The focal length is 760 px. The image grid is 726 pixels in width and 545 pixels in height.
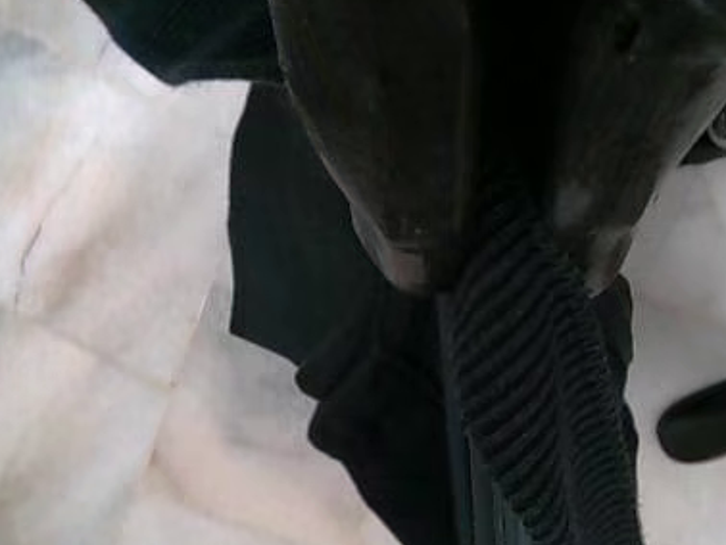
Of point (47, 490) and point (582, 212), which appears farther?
point (47, 490)

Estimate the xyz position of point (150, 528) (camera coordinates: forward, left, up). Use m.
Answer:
(0.881, 0.246, -0.298)

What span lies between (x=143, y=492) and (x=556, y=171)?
893 millimetres

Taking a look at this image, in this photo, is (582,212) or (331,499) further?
(331,499)

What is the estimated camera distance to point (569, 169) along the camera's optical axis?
6.7 centimetres

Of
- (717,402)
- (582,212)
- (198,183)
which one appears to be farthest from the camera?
(198,183)

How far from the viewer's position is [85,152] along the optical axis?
846 millimetres

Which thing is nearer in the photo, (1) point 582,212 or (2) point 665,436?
(1) point 582,212

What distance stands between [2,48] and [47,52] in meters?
0.05

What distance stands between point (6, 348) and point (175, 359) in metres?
0.20

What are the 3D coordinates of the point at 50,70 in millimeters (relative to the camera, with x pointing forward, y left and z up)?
(844, 320, 206)

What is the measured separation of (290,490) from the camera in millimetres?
841

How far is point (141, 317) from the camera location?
853 mm

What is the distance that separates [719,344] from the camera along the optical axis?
706 millimetres

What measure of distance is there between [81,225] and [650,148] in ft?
2.81

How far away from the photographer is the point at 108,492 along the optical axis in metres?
0.89

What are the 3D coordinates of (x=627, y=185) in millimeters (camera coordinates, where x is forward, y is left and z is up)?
(66, -23, 8)

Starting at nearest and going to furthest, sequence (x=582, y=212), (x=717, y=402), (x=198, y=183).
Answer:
(x=582, y=212) < (x=717, y=402) < (x=198, y=183)

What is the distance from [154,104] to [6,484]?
1.570 ft

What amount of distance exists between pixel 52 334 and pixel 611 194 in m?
0.89

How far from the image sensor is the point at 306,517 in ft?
2.76

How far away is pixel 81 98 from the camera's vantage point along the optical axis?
33.07 inches

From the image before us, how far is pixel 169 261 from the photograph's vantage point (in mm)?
839
